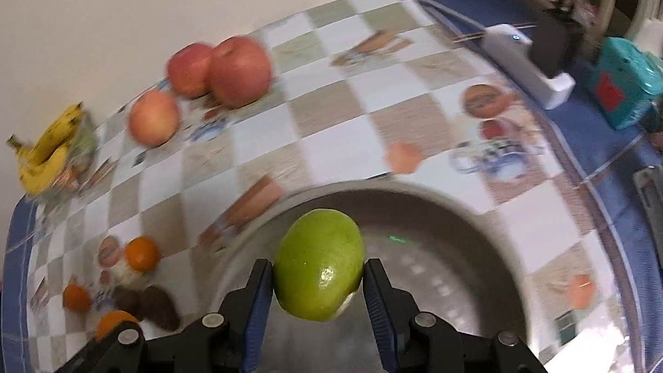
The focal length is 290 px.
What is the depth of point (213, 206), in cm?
25.0
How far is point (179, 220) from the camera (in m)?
0.255
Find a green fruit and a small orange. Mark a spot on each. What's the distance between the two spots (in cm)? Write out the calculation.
Green fruit: at (317, 265), depth ≈ 10.5 cm
Small orange: at (142, 252), depth ≈ 22.7 cm
Gap across the image ≈ 16.4 cm
Depth gap = 22.7 - 10.5 = 12.2 cm
Straight-line distance = √(gap across the image² + depth gap²) = √(16.4² + 12.2²) = 20.4 cm
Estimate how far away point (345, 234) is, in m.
0.113
